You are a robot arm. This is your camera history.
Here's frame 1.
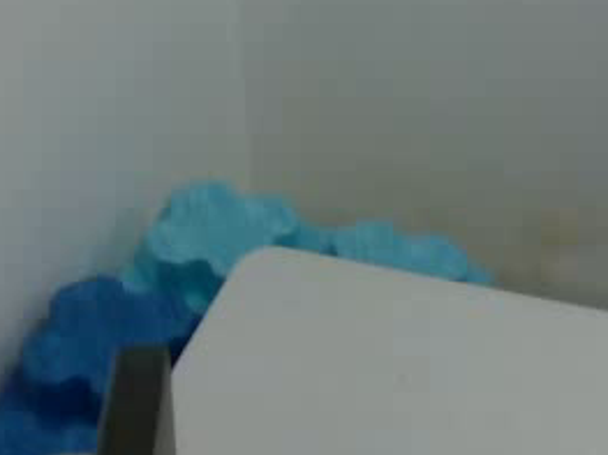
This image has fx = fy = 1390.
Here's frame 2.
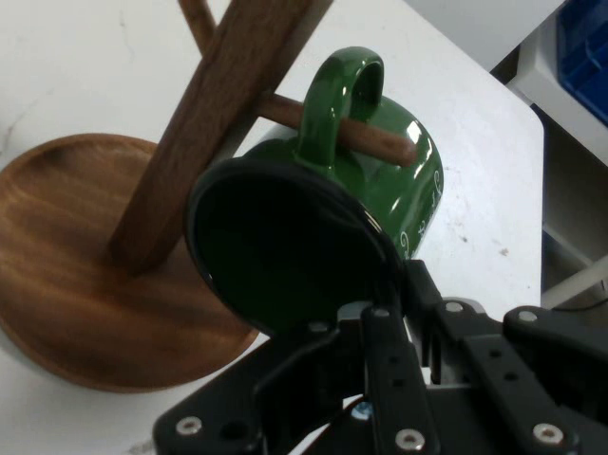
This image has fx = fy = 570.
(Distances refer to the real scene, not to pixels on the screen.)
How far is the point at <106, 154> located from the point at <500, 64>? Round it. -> approx 3 ft
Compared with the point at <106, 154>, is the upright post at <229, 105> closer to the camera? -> yep
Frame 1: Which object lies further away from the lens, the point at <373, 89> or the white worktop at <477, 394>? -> The point at <373, 89> lies farther out.
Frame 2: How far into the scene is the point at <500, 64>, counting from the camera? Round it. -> About 4 ft.
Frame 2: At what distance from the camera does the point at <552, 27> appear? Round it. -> Looks like 4 ft.
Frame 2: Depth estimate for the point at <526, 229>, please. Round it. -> About 2 ft.
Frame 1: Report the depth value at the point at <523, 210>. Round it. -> Estimated at 4 ft.
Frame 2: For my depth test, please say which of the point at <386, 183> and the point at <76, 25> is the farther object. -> The more distant is the point at <76, 25>.
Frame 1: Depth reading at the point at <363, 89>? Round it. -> Approximately 4 ft.
